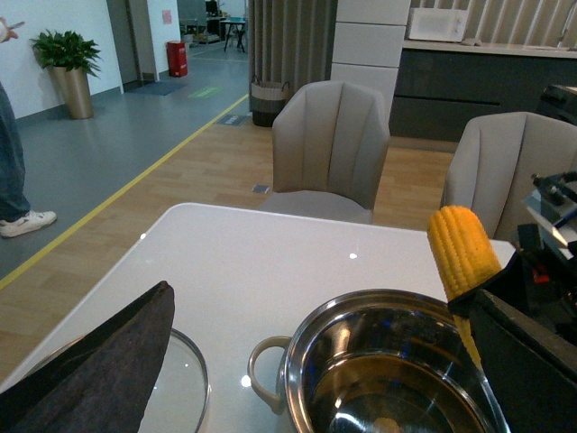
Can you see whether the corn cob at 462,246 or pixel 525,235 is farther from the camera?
the corn cob at 462,246

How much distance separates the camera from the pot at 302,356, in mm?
~349mm

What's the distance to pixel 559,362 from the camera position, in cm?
~7.1cm

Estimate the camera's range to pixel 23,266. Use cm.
~179.4cm

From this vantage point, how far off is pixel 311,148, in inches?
~61.1in

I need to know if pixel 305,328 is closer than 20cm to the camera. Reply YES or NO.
NO

